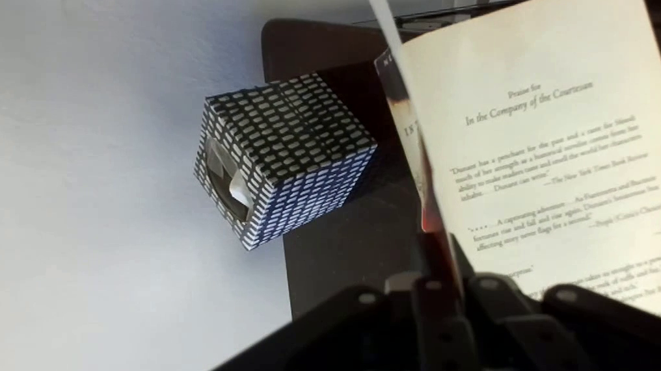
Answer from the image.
Q: What's farther from the viewpoint: pixel (259,281) or pixel (229,204)?
A: pixel (259,281)
Q: what is distance of pixel (94,300) to the camera
Answer in centimeters.
A: 80.6 centimeters
Q: What's the z-distance of the blue-and-white patterned tissue box at (296,150) from the camera, in centimeters?
A: 43.7 centimeters
Q: camera to pixel (394,258) distance pls
Answer in centimeters.
A: 52.8 centimeters
